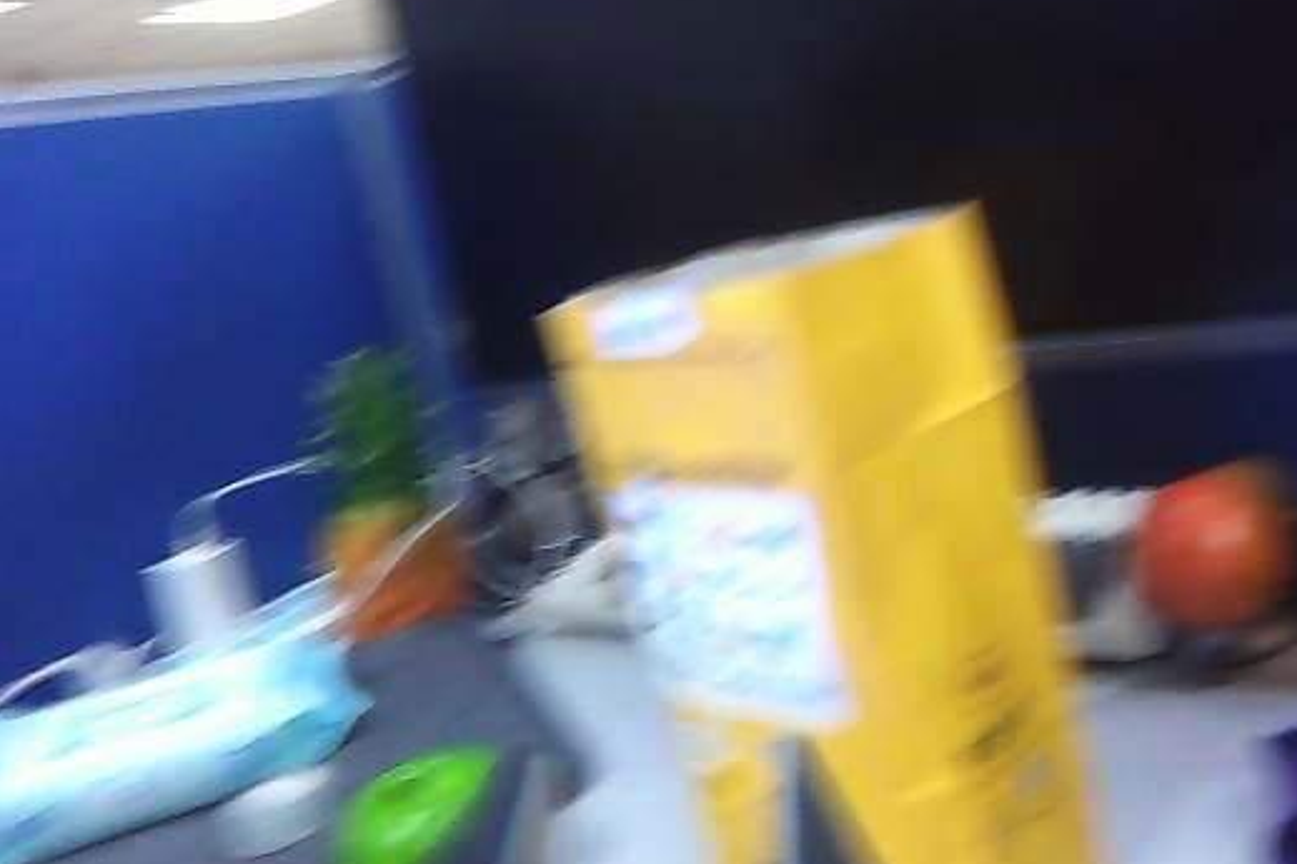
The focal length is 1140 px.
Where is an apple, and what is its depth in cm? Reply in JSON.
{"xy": [419, 822], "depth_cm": 50.0}
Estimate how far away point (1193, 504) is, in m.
0.595
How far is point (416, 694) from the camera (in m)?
0.726
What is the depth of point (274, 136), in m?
0.987
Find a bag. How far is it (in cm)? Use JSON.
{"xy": [832, 549], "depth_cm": 38.4}
